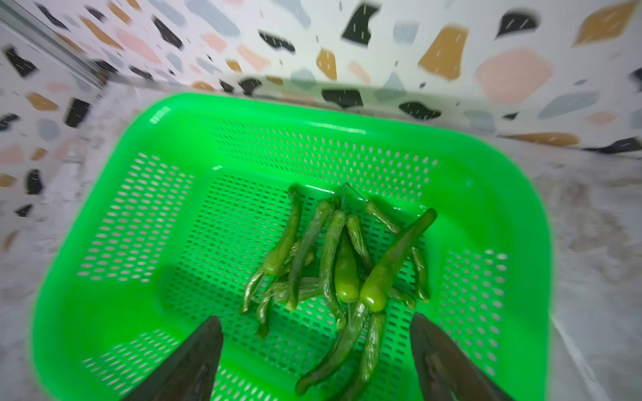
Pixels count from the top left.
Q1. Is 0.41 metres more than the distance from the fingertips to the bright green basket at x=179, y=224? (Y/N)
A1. Y.

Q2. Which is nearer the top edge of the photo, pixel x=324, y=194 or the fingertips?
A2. Pixel x=324, y=194 is nearer the top of the photo than the fingertips.

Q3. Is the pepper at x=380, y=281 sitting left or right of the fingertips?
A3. My answer: right.

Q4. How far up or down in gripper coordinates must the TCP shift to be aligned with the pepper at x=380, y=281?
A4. The TCP, moving up or down in gripper coordinates to center on the pepper at x=380, y=281, needs to go 0.052 metres down.

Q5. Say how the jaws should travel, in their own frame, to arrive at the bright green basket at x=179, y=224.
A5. It's 0.180 metres left, 0.070 metres down and 0.184 metres forward.

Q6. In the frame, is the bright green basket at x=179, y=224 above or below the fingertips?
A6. The bright green basket at x=179, y=224 appears above the fingertips in the frame.

